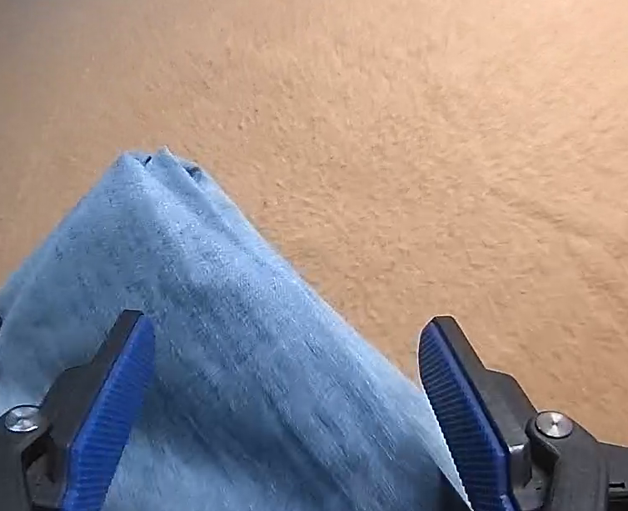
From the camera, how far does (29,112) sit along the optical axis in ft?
0.90

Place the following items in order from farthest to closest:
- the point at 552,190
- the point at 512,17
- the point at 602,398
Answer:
the point at 512,17
the point at 552,190
the point at 602,398

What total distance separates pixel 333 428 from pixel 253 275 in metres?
0.05

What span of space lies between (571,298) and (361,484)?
80 mm

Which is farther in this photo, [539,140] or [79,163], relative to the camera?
[79,163]

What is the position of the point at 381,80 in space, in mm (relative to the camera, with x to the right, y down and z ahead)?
(27, -67, 192)

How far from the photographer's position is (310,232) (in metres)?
0.18

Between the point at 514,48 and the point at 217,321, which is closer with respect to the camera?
the point at 217,321

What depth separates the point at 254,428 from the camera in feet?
0.43

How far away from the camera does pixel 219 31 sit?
235 millimetres

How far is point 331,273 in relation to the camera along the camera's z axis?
0.17m

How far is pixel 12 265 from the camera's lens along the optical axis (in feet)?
0.76

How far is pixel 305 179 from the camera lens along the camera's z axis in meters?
0.19

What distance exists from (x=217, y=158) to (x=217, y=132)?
0.01 meters

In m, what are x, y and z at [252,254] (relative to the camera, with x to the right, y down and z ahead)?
(-0.018, 0.000, 0.151)

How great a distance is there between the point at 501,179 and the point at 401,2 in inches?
3.84

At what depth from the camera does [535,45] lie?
174mm

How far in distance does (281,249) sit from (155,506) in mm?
95

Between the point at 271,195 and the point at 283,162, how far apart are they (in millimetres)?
14

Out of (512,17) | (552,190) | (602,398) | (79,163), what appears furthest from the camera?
(79,163)

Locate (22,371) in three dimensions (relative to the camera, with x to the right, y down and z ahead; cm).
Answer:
(-11.1, 4.9, 17.4)

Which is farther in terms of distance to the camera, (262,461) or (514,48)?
(514,48)

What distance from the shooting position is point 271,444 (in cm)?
12.8
